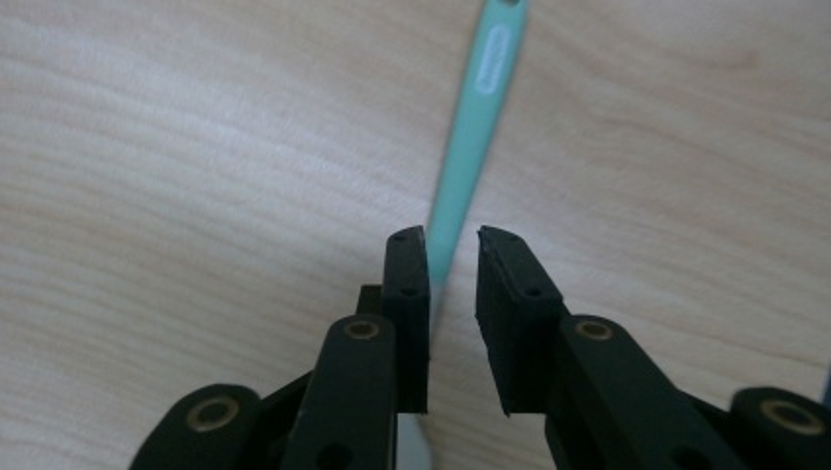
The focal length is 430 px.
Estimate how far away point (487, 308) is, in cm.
9.4
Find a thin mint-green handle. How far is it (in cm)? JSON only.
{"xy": [500, 28], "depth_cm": 14.2}
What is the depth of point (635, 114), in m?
0.148
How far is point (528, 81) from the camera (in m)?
0.145
